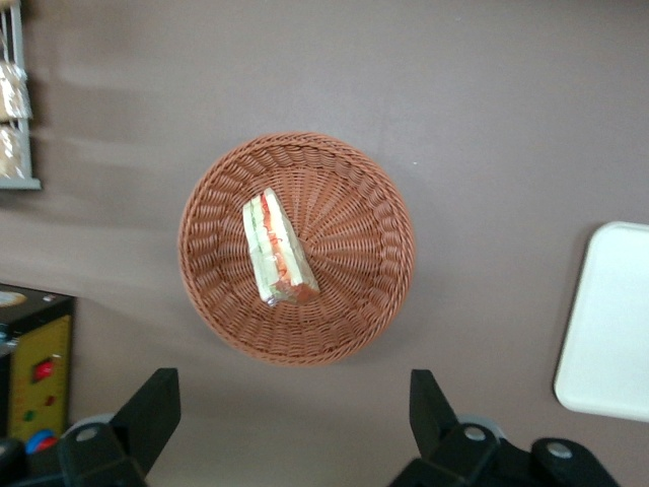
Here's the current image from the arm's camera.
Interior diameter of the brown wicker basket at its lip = 11 inches
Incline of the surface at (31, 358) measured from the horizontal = 89 degrees
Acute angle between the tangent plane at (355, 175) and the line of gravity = 26 degrees
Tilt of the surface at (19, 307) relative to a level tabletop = 89 degrees
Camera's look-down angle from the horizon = 82 degrees
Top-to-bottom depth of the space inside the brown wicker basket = 2 inches
